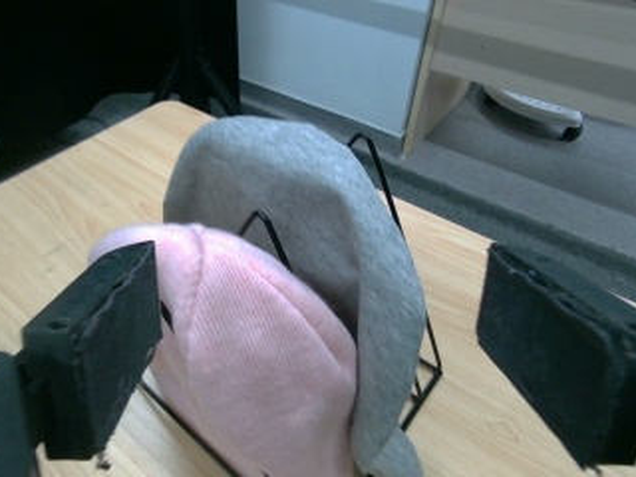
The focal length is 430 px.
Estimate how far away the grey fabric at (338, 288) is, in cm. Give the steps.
Physical size ≈ 17.2 cm
Endpoints: (211, 124), (412, 384)
Apparent size = √((412 - 211)² + (384 - 124)²) = 329 px
Distance from the camera = focal length × physical size / apparent size = 430 × 17.2 / 329 = 22.5 cm
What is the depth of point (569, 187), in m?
1.392
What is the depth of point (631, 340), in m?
0.058
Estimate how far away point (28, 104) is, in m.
1.320
